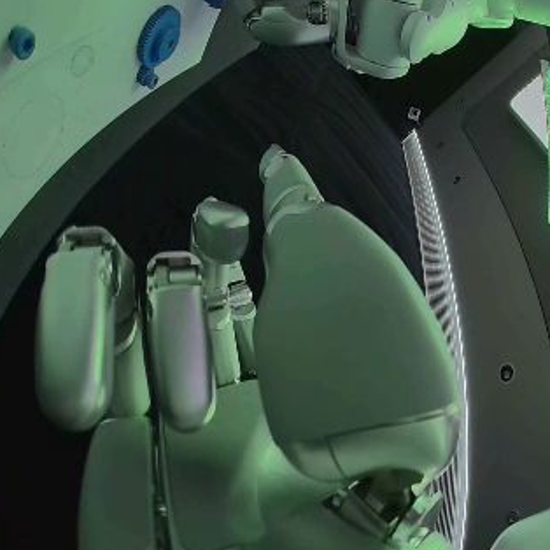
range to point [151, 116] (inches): 13
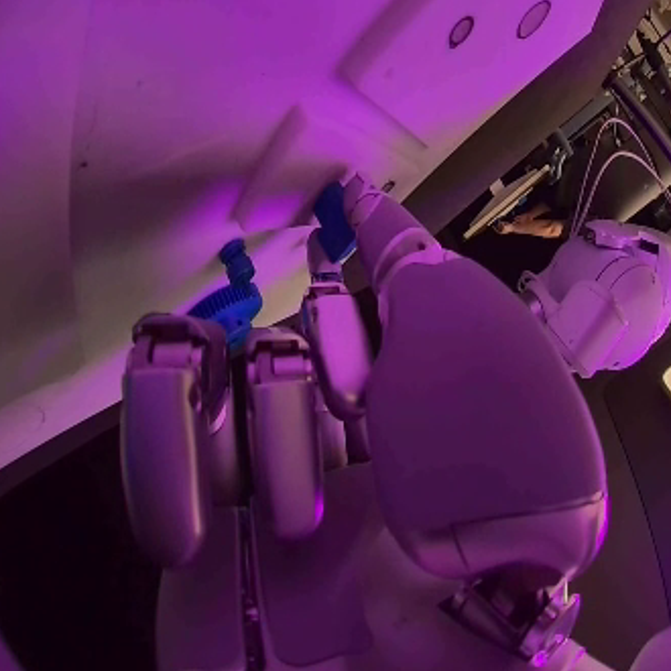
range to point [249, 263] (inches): 5
